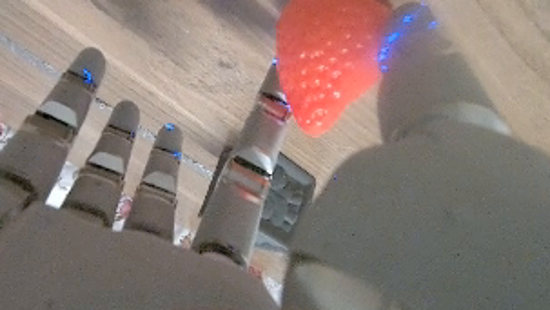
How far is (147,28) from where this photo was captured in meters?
0.201

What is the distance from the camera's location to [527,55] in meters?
0.158

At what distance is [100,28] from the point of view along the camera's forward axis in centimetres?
21.2

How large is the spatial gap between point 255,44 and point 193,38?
0.033 metres

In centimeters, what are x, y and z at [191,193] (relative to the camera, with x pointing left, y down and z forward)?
(9.6, 3.9, 44.5)

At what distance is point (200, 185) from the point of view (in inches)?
16.08

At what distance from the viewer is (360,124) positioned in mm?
225

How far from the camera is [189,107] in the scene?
0.268m

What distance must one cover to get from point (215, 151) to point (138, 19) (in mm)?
140

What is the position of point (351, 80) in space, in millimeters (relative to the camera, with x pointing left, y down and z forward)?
(-22, -22, 134)

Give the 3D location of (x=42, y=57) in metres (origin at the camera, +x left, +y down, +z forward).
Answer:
(0.168, -0.066, 0.264)

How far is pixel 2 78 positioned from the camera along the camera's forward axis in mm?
326

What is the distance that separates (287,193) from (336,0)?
0.169 m

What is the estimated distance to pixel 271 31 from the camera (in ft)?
0.589

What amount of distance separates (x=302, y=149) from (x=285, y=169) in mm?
22

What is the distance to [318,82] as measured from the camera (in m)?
0.135
